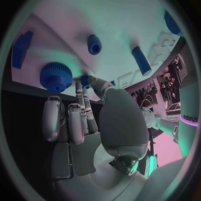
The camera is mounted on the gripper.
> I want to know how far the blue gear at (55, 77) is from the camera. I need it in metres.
0.07 metres
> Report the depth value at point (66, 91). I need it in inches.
6 inches
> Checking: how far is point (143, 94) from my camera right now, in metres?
0.69 metres
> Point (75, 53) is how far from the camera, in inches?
3 inches
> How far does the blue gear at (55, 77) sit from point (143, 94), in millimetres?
952 millimetres
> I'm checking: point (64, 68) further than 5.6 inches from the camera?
no
